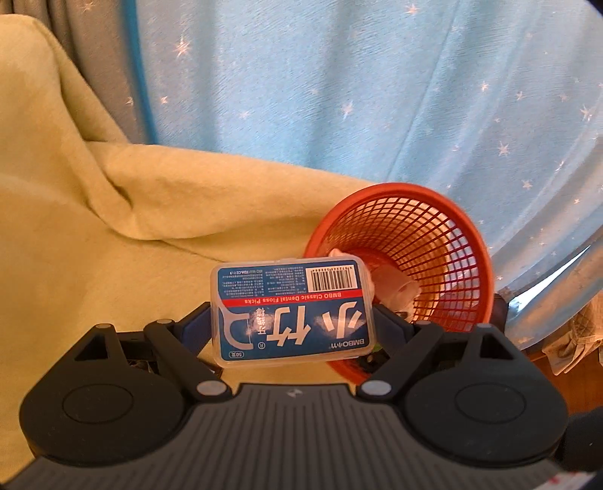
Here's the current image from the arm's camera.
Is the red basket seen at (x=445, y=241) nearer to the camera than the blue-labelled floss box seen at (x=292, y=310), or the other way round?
the blue-labelled floss box
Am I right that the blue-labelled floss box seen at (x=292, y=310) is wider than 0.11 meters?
no
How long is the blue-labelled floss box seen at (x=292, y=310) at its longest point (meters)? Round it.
0.07 meters
